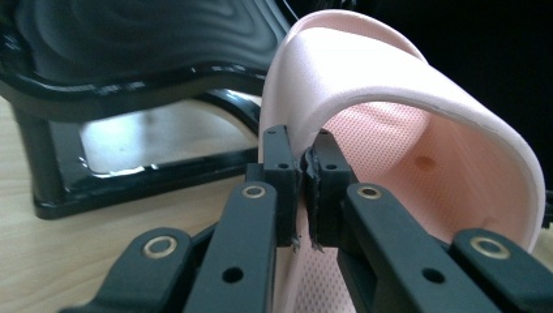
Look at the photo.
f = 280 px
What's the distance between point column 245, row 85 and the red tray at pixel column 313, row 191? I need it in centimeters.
I can't see the red tray here.

